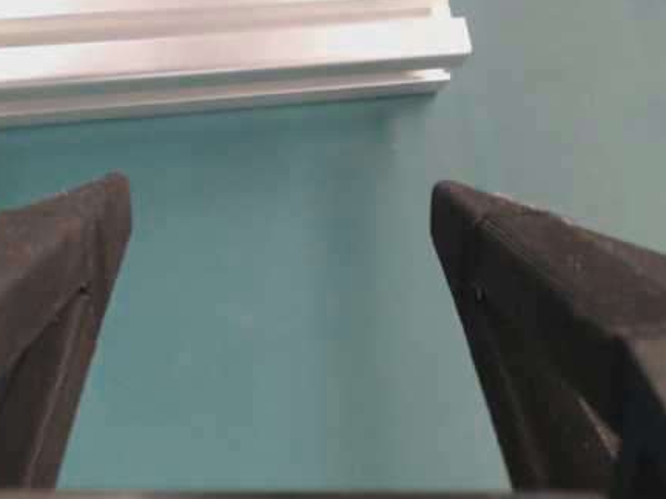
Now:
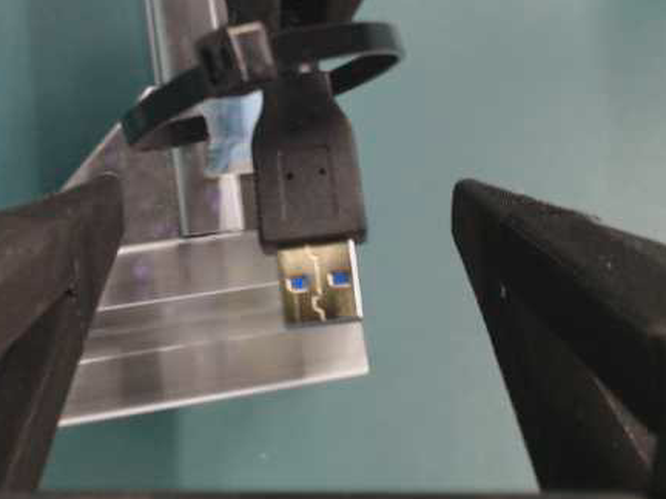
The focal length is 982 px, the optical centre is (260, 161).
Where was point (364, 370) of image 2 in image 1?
[467, 48]
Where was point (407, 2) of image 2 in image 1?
out of view
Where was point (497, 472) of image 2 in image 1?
[558, 168]
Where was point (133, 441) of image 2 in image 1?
[304, 129]
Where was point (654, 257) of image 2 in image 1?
on the gripper
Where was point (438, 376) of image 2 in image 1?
[512, 103]
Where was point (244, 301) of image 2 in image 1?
[387, 3]
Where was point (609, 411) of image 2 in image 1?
on the gripper
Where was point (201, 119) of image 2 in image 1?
out of view
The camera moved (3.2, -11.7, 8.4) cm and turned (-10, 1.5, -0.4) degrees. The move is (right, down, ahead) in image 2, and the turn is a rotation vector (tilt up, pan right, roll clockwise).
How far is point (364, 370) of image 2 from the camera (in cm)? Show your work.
Same point in image 1: (467, 48)
Lens distortion: small
Without the rotation = (467, 48) rotated by (10, -1.5, 0.4) degrees = (449, -129)
Disparity in y = -129 - 370 = -499 px
Pixels from centre = -129 - 161 = -290 px
Depth = (focal length * move down - pixels from centre * move ahead) / disparity = (982 * (-11.7) - (-290) * 8.4) / (-499) = (-11489.4 - (-2436)) / (-499) = -9053.4 / (-499) = 18.1 cm
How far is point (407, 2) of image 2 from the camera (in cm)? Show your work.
Same point in image 1: out of view, so can't triangulate
Depth ≈ 22.4 cm
